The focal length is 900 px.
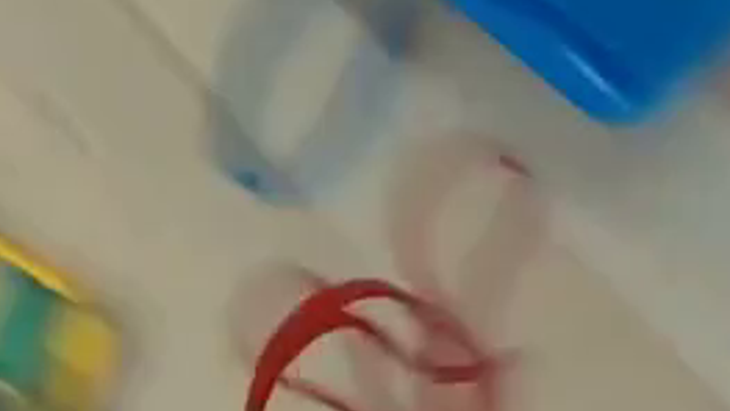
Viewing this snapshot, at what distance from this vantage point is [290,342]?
0.870ft

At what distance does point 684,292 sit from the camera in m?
0.237

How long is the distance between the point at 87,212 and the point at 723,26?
0.187 metres

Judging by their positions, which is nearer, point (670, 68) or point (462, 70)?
point (670, 68)

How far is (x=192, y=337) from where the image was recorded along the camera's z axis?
0.900 feet

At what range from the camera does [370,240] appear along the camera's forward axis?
0.259 m

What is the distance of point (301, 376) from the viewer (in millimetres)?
263

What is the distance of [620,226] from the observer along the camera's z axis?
9.51 inches

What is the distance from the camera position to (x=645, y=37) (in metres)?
0.238

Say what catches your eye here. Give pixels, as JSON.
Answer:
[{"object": "red rubber band", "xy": [348, 329]}]

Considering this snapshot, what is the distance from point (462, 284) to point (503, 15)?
81 mm

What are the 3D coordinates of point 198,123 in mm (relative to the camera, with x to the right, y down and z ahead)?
(-51, -25, 277)

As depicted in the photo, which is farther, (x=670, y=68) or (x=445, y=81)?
(x=445, y=81)

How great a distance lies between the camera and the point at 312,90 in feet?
0.876

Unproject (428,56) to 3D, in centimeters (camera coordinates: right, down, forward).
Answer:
(1.5, -3.9, 25.7)

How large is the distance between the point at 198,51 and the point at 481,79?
0.085m

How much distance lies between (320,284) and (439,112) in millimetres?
57

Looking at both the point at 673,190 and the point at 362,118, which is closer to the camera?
the point at 673,190
